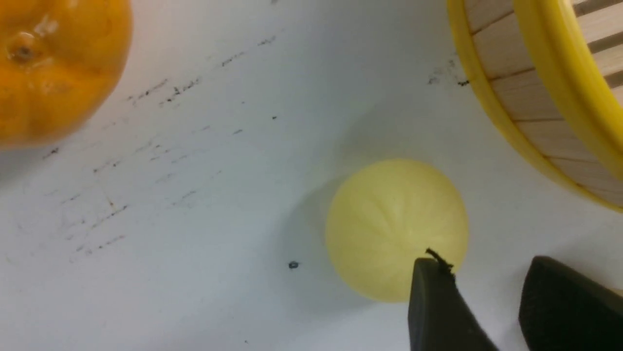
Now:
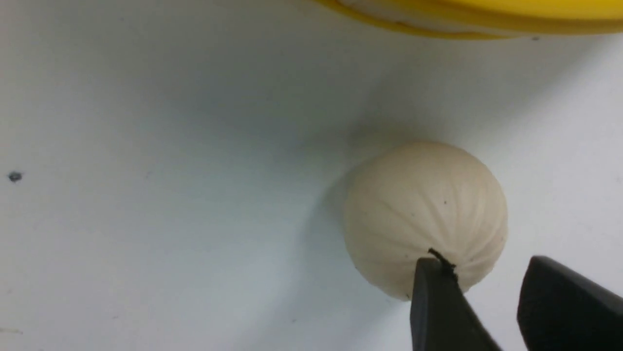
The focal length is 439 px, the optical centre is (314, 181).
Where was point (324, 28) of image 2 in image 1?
[553, 198]
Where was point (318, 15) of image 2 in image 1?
[550, 188]
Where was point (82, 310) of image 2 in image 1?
out of view
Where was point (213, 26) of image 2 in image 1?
[473, 184]
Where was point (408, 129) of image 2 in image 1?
[601, 282]
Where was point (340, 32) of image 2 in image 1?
[564, 203]
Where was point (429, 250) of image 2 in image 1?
moved
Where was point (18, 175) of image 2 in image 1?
[298, 267]
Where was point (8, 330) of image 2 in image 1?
out of view
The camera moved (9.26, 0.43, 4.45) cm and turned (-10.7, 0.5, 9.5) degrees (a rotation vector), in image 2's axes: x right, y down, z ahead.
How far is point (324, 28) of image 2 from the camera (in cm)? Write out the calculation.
Match in image 1: (553, 198)
Lens distortion: small
Corrected for the turn = (553, 198) rotated by (10.7, -0.5, -9.5) degrees = (545, 76)
Parallax in x = 545 − 324 = 221 px
Pixels from centre = 545 − 314 = 231 px
Depth = (focal length × move right − pixels from centre × move ahead) ÷ parallax = (439 × 9.26 − 231 × 4.45) ÷ 221 = (4065.14 − 1027.95) ÷ 221 = 3037.19 ÷ 221 = 13.7 cm
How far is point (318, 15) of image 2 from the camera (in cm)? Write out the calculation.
Match in image 1: (550, 188)
Lens distortion: small
Corrected for the turn = (550, 188) rotated by (10.7, -0.5, -9.5) degrees = (541, 66)
Parallax in x = 541 − 318 = 223 px
Pixels from centre = 541 − 314 = 227 px
Depth = (focal length × move right − pixels from centre × move ahead) ÷ parallax = (439 × 9.26 − 227 × 4.45) ÷ 223 = (4065.14 − 1010.15) ÷ 223 = 3054.99 ÷ 223 = 13.7 cm
